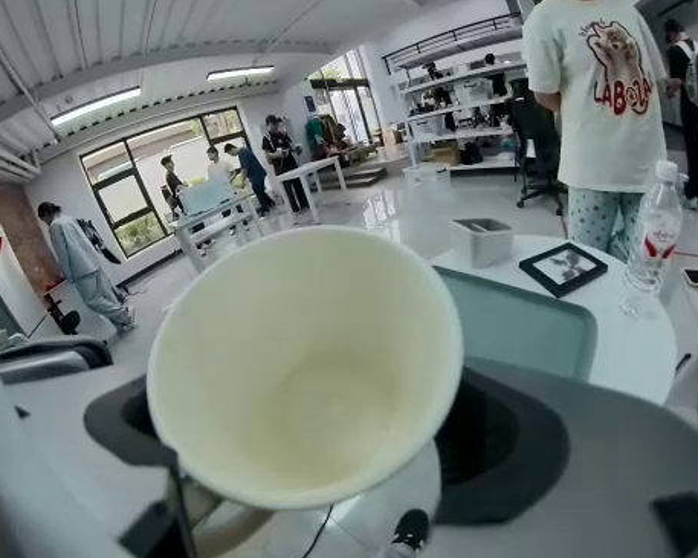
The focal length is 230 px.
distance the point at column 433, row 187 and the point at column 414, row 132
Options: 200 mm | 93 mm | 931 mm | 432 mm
931 mm

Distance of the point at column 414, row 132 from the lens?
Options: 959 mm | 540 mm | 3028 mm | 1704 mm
3028 mm

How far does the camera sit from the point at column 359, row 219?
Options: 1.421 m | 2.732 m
2.732 m

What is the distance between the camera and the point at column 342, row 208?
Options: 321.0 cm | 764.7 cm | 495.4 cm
321.0 cm

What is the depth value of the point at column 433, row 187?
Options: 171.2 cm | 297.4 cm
297.4 cm

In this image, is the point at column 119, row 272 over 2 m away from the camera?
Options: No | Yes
Yes

